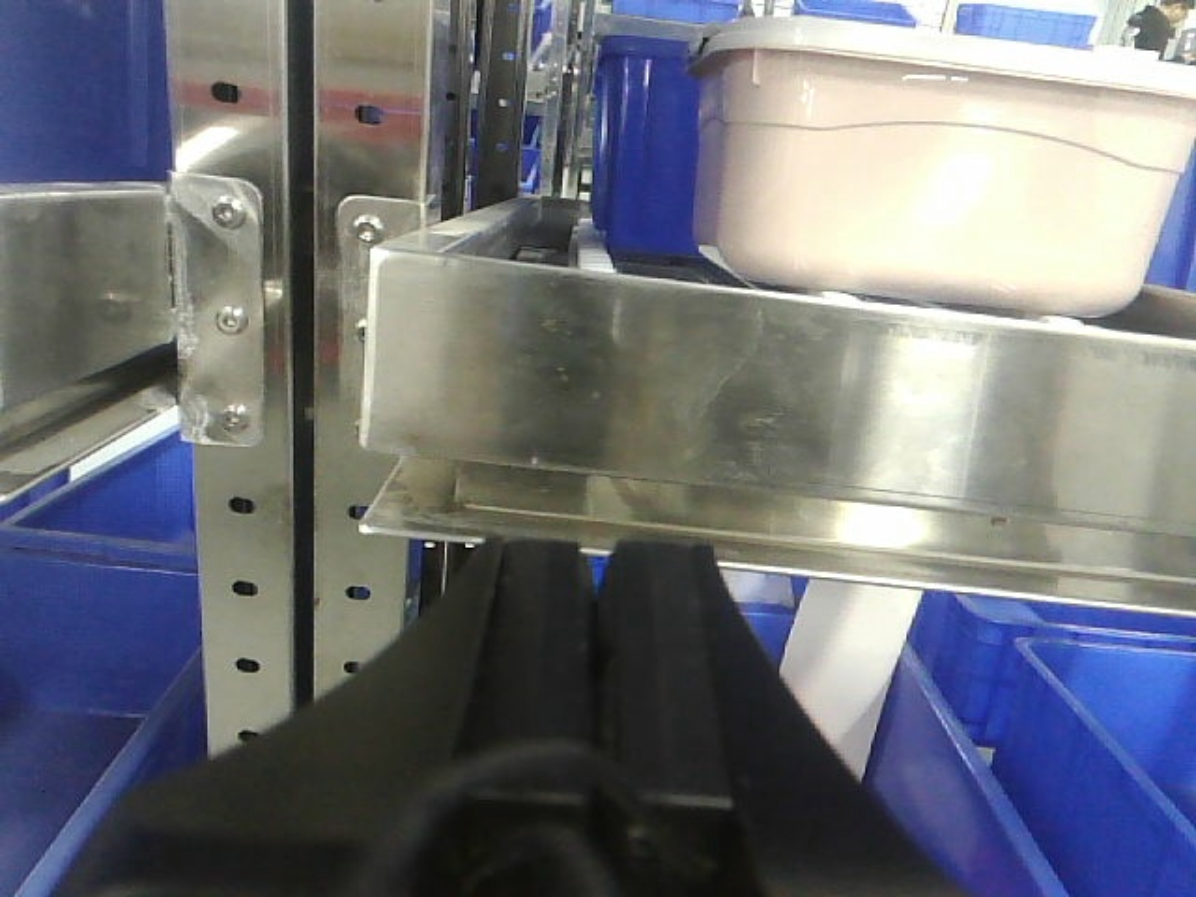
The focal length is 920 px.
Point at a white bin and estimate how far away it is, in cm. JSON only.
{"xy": [903, 163], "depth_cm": 55.6}
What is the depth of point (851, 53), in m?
0.525
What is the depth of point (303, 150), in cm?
37.7
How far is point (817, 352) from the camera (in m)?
0.299
